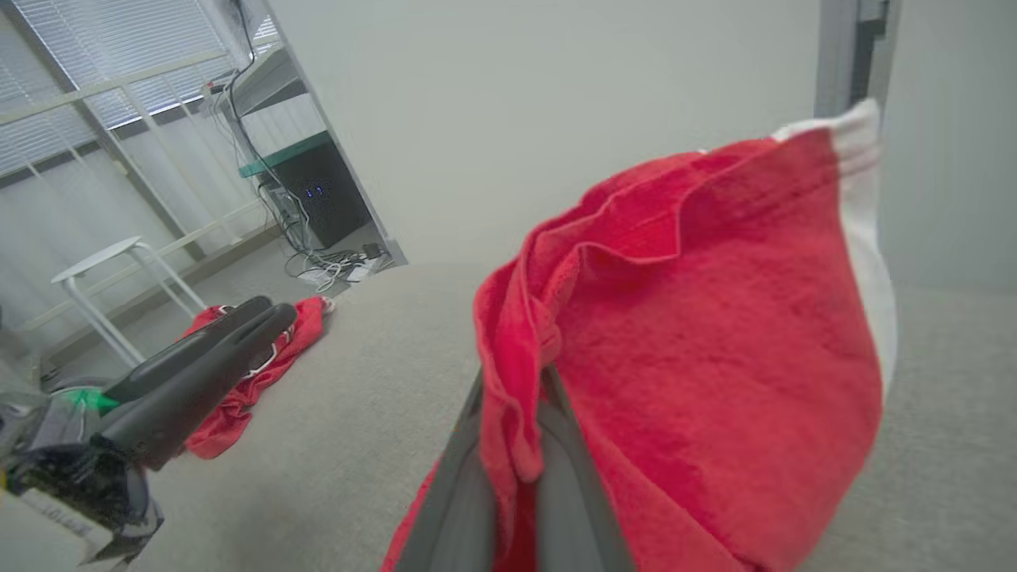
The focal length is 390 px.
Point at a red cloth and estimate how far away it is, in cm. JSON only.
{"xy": [220, 430], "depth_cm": 33.6}
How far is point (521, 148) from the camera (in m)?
0.71
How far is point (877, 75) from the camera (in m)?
0.39
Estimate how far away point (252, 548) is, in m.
0.24
